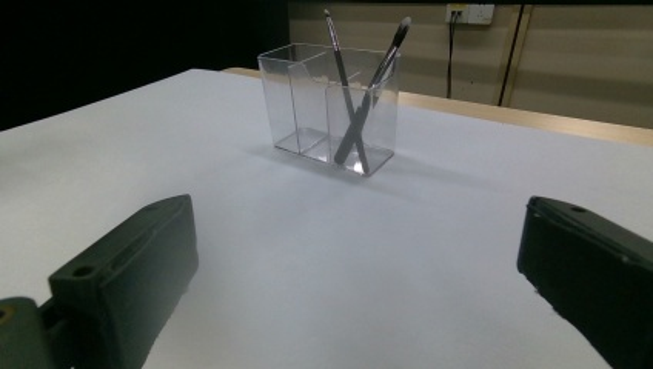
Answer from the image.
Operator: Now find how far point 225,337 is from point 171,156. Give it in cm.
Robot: It comes to 25.1 cm.
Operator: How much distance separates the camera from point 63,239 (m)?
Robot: Depth: 0.273 m.
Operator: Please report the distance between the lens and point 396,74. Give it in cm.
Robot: That's 29.6 cm.
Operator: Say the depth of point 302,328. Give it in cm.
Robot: Roughly 19.4 cm.
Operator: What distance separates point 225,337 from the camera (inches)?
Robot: The camera is 7.5 in from point 225,337.
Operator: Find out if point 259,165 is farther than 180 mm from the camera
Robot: Yep
